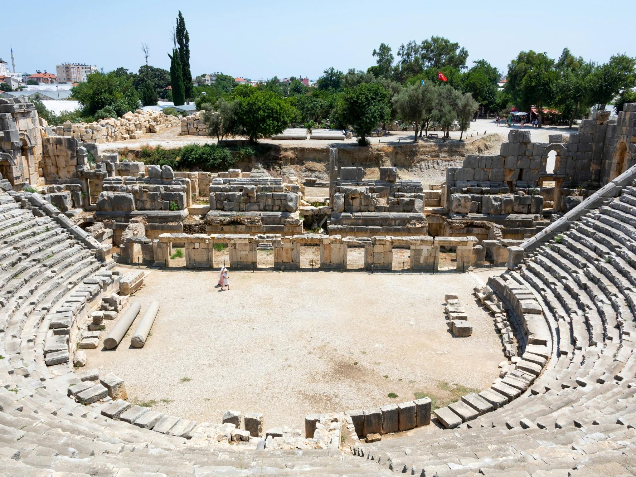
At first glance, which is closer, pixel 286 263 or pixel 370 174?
pixel 286 263

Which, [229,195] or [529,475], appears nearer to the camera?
[529,475]

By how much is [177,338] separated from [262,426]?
4.55 meters

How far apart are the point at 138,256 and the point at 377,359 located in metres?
10.6

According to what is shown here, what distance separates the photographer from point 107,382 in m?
10.8

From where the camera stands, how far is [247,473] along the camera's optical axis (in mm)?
6951

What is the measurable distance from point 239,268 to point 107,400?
8.53m

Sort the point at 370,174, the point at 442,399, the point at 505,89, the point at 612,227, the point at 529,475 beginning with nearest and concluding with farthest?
the point at 529,475
the point at 442,399
the point at 612,227
the point at 370,174
the point at 505,89

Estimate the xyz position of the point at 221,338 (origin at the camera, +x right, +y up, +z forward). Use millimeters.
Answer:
(-2420, -2490, 13611)

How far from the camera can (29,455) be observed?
21.8 ft

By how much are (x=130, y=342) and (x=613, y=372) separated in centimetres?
1055

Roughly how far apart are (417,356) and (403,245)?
7.81m

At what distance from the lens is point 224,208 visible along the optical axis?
2140 centimetres

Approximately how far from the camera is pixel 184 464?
23.8 ft

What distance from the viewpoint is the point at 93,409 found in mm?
9896

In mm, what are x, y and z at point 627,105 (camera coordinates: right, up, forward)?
(11664, 4999, 20801)

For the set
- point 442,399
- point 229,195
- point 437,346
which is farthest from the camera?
point 229,195

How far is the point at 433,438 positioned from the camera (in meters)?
9.10

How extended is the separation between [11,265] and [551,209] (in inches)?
784

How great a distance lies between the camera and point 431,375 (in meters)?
12.0

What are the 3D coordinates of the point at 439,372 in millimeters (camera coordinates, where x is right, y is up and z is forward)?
(2679, -2957, 12107)

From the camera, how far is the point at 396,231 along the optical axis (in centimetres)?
2094

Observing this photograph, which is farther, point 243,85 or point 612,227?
point 243,85
